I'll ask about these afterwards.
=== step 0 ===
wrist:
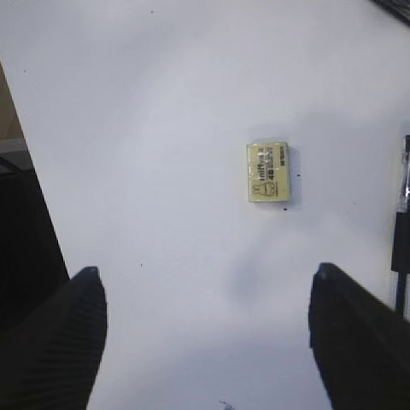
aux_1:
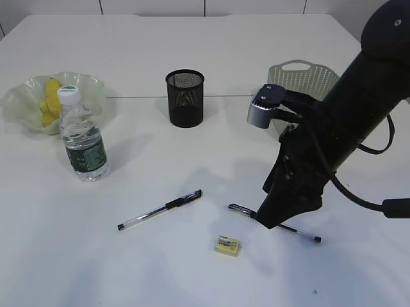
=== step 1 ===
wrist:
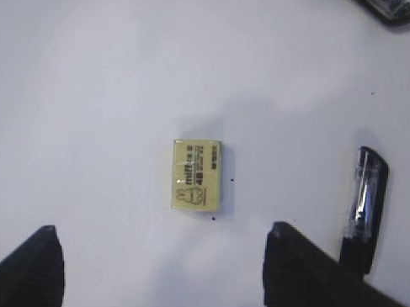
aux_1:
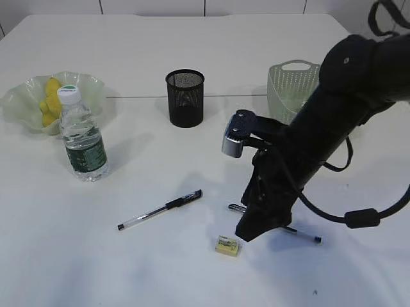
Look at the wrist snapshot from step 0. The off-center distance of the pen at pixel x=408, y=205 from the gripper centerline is 10.3 cm to the right.
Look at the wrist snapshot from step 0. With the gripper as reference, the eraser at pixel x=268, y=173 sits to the right.
